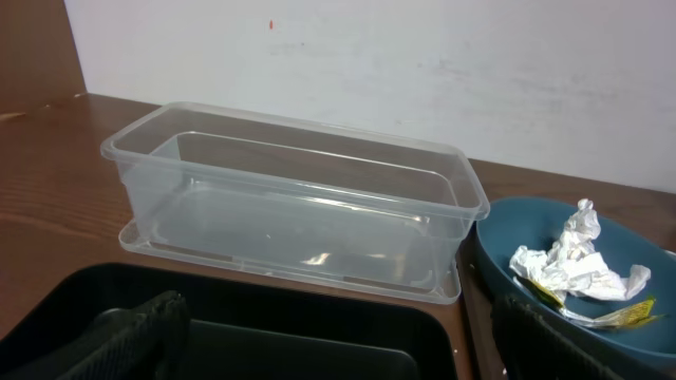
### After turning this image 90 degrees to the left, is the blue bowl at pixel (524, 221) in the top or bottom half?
top

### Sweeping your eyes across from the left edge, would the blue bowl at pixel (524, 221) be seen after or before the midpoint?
after

